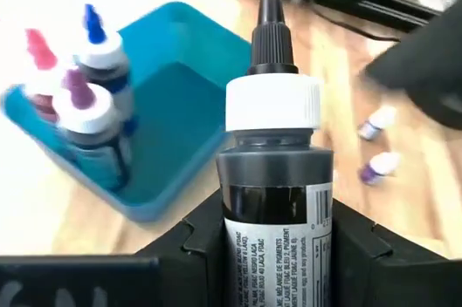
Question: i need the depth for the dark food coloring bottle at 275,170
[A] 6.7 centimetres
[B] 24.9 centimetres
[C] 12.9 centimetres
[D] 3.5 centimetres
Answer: A

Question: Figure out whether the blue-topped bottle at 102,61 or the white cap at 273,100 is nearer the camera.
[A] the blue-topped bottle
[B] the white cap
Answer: B

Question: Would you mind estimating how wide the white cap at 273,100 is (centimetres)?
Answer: 1.4 centimetres.

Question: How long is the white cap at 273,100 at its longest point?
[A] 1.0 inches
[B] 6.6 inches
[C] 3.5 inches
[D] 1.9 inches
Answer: A

